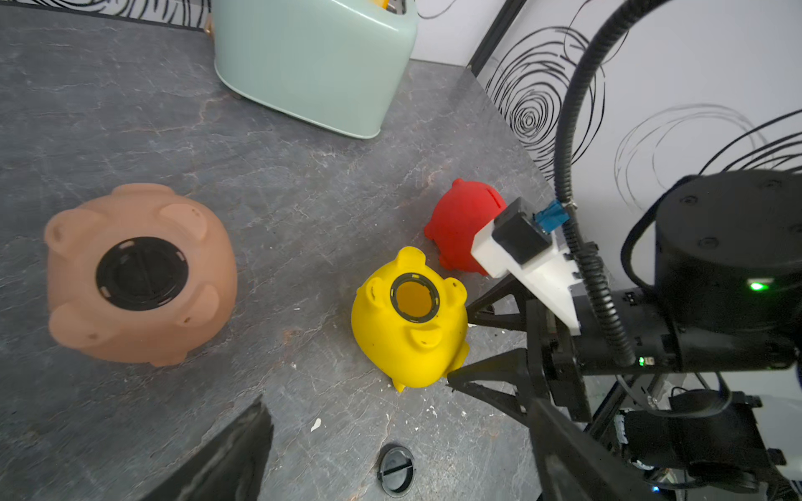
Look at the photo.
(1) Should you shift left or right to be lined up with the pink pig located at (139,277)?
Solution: left
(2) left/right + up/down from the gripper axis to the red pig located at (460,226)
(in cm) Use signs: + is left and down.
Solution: (-7.8, 4.1)
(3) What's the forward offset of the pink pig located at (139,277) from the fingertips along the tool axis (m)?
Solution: 0.088
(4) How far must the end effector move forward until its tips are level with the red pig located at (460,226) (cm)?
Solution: 26.1
